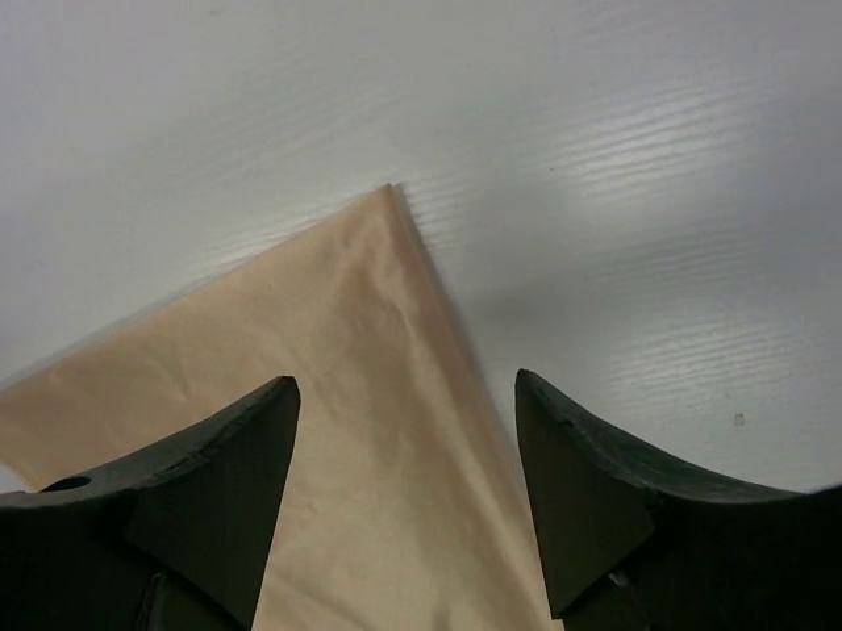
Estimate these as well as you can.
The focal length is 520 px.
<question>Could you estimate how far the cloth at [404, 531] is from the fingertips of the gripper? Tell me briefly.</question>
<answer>Around 0.125 m, I'd say.</answer>
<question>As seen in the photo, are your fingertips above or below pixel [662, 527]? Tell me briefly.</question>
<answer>In the photo, the fingertips are above pixel [662, 527].</answer>
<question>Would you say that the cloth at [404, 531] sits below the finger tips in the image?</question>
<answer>Yes.</answer>
